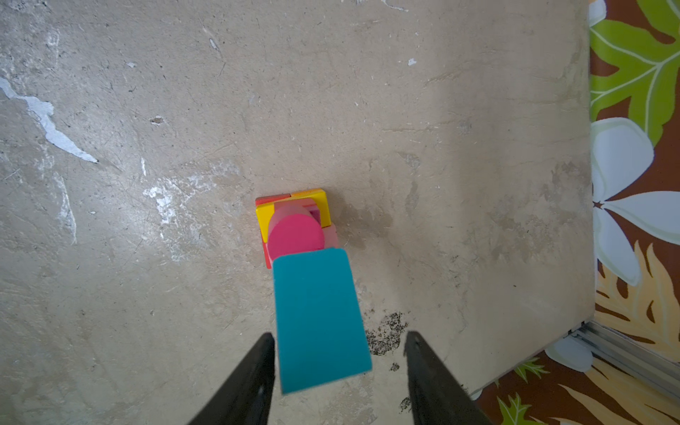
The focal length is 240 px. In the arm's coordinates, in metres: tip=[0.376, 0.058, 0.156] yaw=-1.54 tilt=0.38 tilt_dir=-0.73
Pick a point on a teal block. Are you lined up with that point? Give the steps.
Teal block: pixel (322, 344)
Where the gripper would land: (336, 347)
Gap right in the image ~ -0.008 m
Gap up in the image ~ 0.011 m
Image right, in the arm's axes = (cos(yaw), sin(yaw)) = (cos(-1.54), sin(-1.54)) = (0.031, -1.000)
Image up, in the arm's axes = (-sin(yaw), cos(yaw)) = (1.000, 0.031)
Move = gap right * image right + gap up * image up = -0.008 * (0.031, -1.000) + 0.011 * (1.000, 0.031) = (0.011, 0.008) m
Target = tip + move = (0.376, 0.058) + (0.011, 0.008) = (0.387, 0.066) m
Distance to move = sqrt(0.011**2 + 0.008**2) = 0.014 m
Lined up (within 0.02 m)? 0.014 < 0.02, so yes
